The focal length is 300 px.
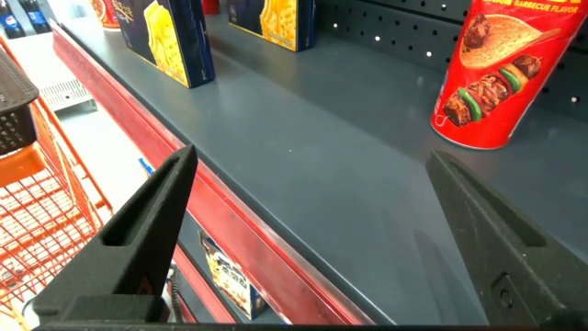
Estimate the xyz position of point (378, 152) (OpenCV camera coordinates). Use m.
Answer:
(0.069, -0.010, 0.240)

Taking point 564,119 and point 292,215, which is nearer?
point 292,215

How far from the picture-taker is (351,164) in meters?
0.230

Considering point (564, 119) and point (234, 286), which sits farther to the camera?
point (234, 286)

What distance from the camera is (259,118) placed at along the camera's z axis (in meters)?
0.278

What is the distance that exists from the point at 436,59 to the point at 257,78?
0.690 ft

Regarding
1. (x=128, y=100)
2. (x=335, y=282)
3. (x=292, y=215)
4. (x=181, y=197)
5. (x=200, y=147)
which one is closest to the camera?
(x=181, y=197)

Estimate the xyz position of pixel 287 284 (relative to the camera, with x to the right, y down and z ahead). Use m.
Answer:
(-0.004, 0.067, 0.167)

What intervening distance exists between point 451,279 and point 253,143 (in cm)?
16.8

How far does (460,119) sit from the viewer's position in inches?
9.27

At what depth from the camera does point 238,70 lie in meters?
0.353

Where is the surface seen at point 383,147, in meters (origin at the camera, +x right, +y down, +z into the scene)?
(0.074, -0.014, 0.245)

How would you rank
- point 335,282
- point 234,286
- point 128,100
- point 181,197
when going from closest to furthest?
point 181,197 < point 335,282 < point 128,100 < point 234,286

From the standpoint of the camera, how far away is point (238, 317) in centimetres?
53.4

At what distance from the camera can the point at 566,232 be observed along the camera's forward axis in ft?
0.619

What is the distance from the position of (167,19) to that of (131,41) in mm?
130

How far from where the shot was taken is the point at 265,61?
372 mm

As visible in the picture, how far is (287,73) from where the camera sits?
13.64 inches

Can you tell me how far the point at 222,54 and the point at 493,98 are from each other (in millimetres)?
308

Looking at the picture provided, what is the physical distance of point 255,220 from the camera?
0.617 feet

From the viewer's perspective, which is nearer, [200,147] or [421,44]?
[200,147]

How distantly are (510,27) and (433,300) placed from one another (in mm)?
175

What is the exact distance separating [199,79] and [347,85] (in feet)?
0.528
